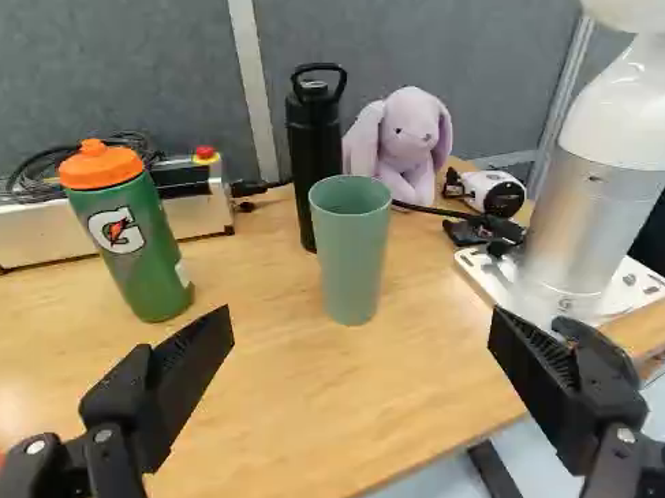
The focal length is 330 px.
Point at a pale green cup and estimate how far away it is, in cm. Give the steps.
Position in the image: (347, 205)
Edges: (349, 176), (349, 325)
Apparent size = 325 − 176 = 149 px
Physical size ≈ 17.8 cm
Depth = focal length × physical size / apparent size = 330 × 17.8 / 149 = 39.4 cm
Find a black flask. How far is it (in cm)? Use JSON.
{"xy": [312, 103], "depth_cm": 37.9}
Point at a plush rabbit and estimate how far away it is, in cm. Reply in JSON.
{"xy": [399, 138], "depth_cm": 55.8}
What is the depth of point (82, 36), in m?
0.509
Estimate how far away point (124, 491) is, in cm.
8.7
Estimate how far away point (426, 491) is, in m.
0.791
